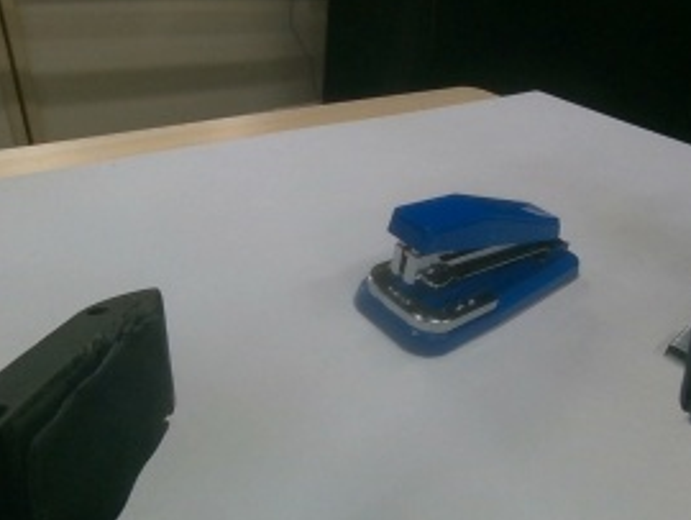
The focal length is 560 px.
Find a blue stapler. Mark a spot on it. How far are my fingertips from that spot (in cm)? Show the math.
Where the fingertips would meet: pixel (418, 311), depth: about 11.4 cm
Blue stapler: pixel (482, 260), depth: about 27.8 cm
Ahead = object depth - fingertip depth = 27.8 - 11.4 = 16.4 cm
Right of the fingertips: about 4.6 cm
Down from the fingertips: about -1.5 cm
Total distance = sqrt(ahead^2 + right^2 + down^2) = sqrt(16.4^2 + 4.6^2 + (-1.5)^2) = 17.1 cm
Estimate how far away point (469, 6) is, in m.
1.106
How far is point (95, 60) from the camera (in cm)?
135.0
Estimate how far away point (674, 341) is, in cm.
28.0
